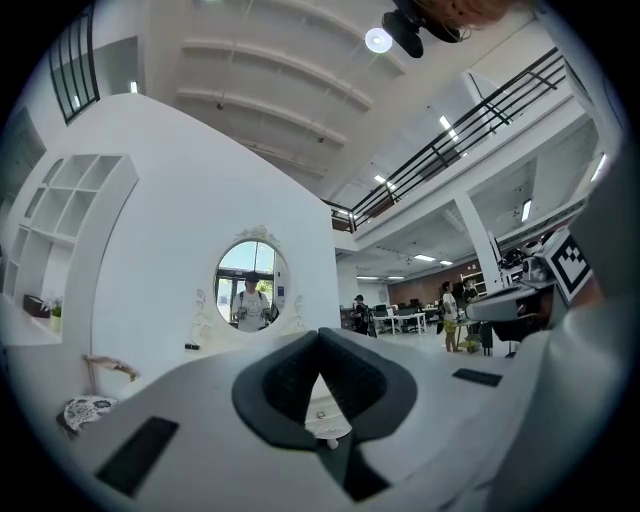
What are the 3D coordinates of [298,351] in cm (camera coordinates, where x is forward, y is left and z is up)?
(8.0, 1.2, -5.8)

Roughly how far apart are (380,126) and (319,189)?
316.4 cm

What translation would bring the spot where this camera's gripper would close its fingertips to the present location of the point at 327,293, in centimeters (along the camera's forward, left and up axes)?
(100.5, -5.7, -24.9)

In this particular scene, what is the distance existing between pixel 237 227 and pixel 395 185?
3.60m

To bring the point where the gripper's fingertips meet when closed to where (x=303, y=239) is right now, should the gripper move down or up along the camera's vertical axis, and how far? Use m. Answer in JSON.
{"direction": "up", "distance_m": 0.164}

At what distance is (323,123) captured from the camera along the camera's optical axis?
3.73 m

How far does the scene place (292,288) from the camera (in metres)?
0.93

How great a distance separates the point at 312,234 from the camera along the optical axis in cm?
123.8

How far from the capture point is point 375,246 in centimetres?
369.7

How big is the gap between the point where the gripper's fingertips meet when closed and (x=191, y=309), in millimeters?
887

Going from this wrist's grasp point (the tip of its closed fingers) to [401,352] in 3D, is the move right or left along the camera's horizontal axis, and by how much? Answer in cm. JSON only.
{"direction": "right", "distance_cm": 3.6}

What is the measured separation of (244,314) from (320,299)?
20.55 inches

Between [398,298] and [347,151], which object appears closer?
[347,151]

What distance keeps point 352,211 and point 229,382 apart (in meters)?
4.31

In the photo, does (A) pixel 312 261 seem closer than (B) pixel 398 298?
Yes

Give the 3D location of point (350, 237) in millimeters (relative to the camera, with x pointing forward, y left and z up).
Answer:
(3681, -785, 400)

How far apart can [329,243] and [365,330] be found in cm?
297.9

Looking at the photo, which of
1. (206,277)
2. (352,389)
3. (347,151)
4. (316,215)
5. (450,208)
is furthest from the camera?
(347,151)

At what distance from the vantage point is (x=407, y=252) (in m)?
4.54

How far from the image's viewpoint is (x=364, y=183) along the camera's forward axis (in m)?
5.17

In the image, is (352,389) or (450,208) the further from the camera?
(450,208)

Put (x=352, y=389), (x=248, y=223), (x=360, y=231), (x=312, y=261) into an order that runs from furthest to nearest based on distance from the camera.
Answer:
(x=360, y=231)
(x=312, y=261)
(x=248, y=223)
(x=352, y=389)

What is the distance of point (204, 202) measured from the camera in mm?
845

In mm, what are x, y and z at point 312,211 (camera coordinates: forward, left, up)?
(1332, 57, 381)

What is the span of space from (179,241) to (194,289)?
0.30 meters

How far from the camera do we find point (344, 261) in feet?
15.34

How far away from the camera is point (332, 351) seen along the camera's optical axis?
88 mm
